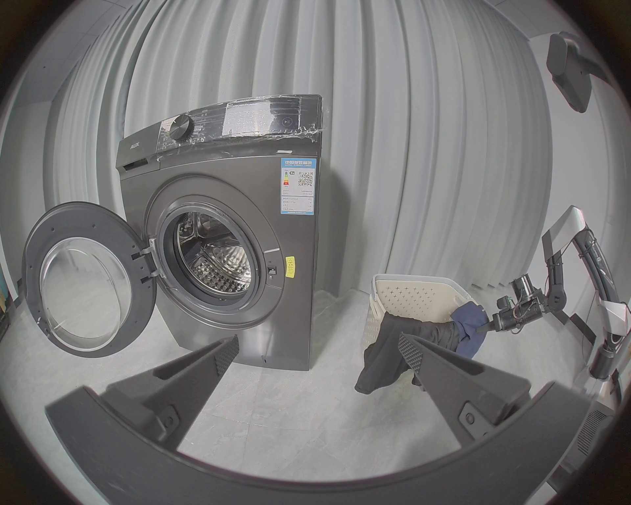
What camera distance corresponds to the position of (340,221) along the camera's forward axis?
2.896ft

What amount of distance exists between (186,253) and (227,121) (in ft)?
1.678

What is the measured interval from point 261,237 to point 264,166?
152 millimetres

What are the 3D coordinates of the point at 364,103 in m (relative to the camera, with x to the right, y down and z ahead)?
(0.230, -0.700, 0.632)

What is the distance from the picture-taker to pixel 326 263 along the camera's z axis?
1.030 m

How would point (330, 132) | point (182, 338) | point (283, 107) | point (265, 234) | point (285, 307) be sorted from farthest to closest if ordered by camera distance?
point (330, 132) > point (182, 338) > point (285, 307) > point (265, 234) > point (283, 107)

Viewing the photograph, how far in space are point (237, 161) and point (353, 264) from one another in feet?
2.806

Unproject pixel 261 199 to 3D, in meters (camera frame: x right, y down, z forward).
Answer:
(-0.110, -0.106, 0.329)

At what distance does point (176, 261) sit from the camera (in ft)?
1.497

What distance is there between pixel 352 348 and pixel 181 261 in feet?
2.511

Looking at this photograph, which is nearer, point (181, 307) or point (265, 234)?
point (265, 234)

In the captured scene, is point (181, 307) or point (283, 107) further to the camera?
point (181, 307)

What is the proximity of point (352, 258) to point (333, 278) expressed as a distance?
0.174m

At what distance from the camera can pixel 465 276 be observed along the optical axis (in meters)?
1.053

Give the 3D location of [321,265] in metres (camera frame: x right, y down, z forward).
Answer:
(0.038, 0.086, 1.019)

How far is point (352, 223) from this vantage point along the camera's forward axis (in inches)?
34.29

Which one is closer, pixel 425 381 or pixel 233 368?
pixel 425 381

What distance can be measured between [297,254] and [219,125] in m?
0.316

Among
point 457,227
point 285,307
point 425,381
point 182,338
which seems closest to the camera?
point 425,381

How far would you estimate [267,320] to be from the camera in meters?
0.461

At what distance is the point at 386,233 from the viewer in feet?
2.938

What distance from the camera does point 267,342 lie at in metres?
0.503

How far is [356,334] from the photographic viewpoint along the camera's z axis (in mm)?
775
